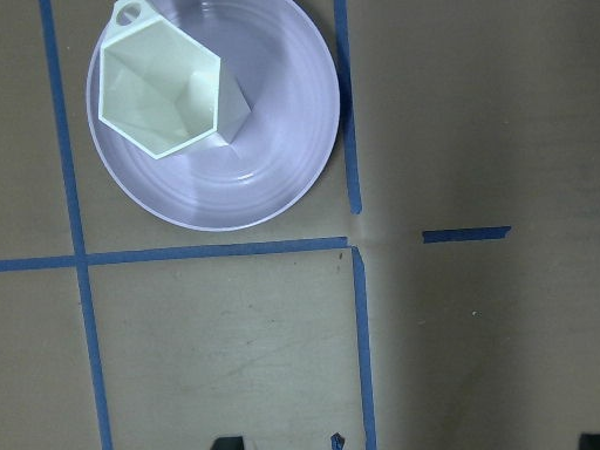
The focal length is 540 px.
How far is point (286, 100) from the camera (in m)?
0.441
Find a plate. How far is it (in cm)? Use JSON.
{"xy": [252, 174], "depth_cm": 45.1}
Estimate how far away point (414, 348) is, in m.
0.474
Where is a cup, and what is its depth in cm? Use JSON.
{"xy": [158, 86], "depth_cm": 41.3}
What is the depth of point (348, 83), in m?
0.442
